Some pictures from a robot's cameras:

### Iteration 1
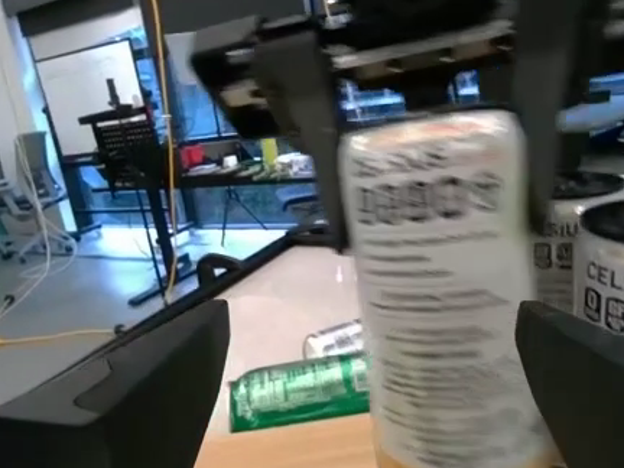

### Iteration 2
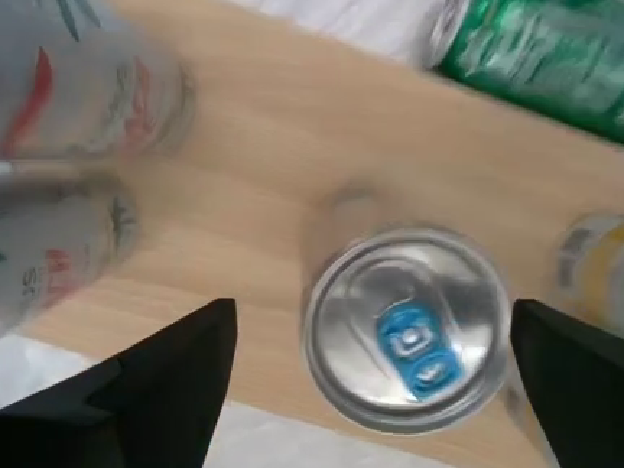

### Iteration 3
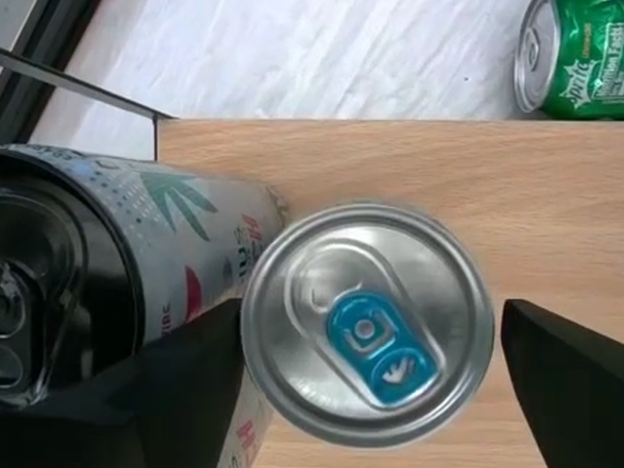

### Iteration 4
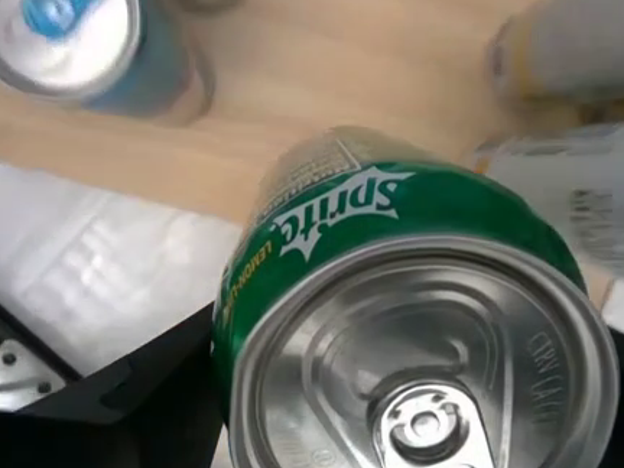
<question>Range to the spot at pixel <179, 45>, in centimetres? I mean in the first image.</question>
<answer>approx. 325.7 cm</answer>
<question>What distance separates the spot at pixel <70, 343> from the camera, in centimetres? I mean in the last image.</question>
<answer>approx. 33.6 cm</answer>
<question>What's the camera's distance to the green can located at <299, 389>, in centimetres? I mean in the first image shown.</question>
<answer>approx. 32.3 cm</answer>
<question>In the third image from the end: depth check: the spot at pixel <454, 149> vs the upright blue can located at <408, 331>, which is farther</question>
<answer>the spot at pixel <454, 149></answer>
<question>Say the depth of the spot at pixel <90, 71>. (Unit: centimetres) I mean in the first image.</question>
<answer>approx. 360.8 cm</answer>
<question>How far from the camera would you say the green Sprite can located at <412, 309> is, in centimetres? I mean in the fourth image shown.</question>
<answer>approx. 6.2 cm</answer>
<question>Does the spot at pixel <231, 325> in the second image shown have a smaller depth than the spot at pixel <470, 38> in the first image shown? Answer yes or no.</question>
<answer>yes</answer>
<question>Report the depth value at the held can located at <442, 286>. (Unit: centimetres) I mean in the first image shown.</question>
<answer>approx. 13.4 cm</answer>
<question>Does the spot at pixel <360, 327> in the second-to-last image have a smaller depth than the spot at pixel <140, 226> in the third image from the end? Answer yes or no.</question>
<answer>yes</answer>
